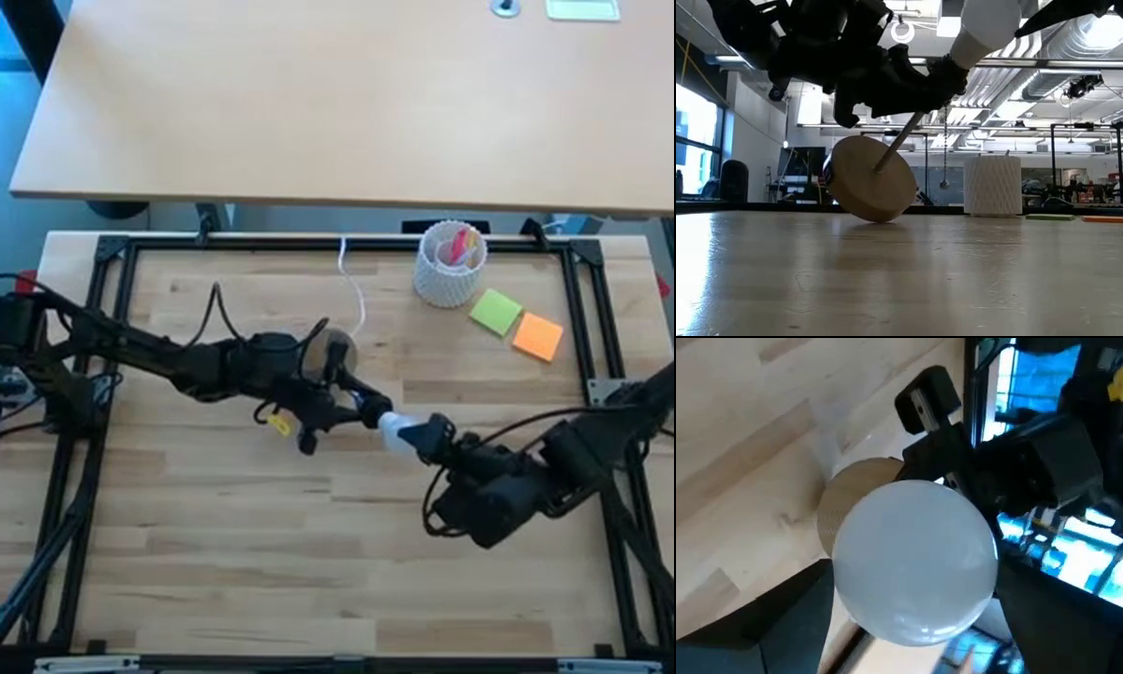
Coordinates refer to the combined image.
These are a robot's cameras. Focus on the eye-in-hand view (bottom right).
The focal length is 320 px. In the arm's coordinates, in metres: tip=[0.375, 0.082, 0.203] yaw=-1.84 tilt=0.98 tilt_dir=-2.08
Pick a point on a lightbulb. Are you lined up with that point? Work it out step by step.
Lightbulb: at (914, 563)
Where the gripper would land if it went straight down: (918, 572)
Error right in the picture ≈ -0.007 m
Error up in the picture ≈ 0.009 m
Picture right, in the arm's axes = (cos(yaw), sin(yaw)) = (cos(-1.84), sin(-1.84)) = (-0.266, -0.964)
Picture up, in the arm's axes = (-sin(yaw), cos(yaw)) = (0.964, -0.266)
Move = error right × picture right + error up × picture up = -0.007 × (-0.266, -0.964) + 0.009 × (0.964, -0.266) = (0.011, 0.004) m
Goal = tip + move = (0.375, 0.082) + (0.011, 0.004) = (0.386, 0.086) m
Distance to move = √(0.011² + 0.004²) = 0.012 m
Lined up (within 0.02 m)? 0.012 < 0.02, so yes
